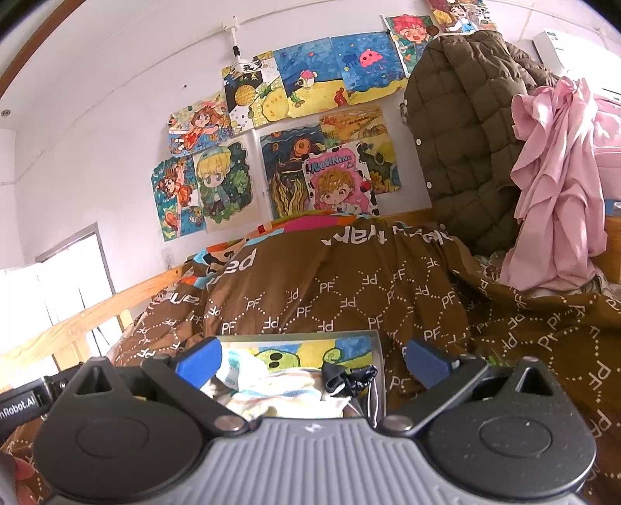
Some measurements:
Q: distance from the black drawstring bag seen at 347,379 to the striped cloth seen at 287,396?
A: 8.7 cm
Q: distance from the quilted olive coat seen at 465,148 to the point at 201,55?
A: 124.5 cm
Q: distance from the point at 462,45 to the point at 422,309?
A: 72.0 cm
Q: distance from the point at 224,150 to the point at 394,173?
A: 72.1 cm
